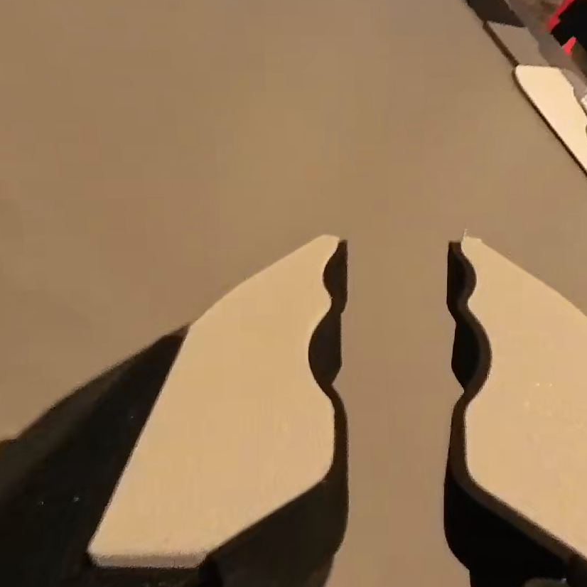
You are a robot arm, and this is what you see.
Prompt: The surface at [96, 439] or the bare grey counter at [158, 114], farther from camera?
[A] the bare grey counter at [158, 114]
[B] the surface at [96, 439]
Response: A

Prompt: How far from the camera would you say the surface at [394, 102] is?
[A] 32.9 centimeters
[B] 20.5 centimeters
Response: A

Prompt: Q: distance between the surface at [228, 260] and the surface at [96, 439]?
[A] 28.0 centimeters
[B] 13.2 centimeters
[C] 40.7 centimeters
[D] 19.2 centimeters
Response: B

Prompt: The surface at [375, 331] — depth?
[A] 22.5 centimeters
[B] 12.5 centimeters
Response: A

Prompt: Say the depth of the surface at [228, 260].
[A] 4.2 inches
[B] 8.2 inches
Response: B

